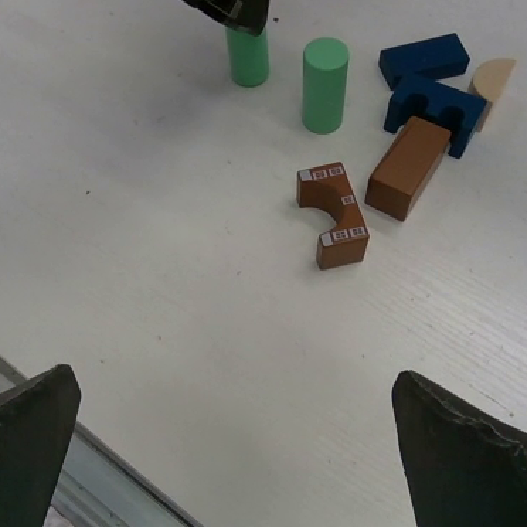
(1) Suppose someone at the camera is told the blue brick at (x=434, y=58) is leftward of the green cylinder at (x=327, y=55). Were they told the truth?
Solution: no
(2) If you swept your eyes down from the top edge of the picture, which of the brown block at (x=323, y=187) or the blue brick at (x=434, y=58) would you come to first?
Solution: the blue brick
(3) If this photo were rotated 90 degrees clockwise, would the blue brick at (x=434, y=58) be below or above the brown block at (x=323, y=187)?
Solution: below
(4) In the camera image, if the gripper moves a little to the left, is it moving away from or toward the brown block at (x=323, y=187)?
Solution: away from
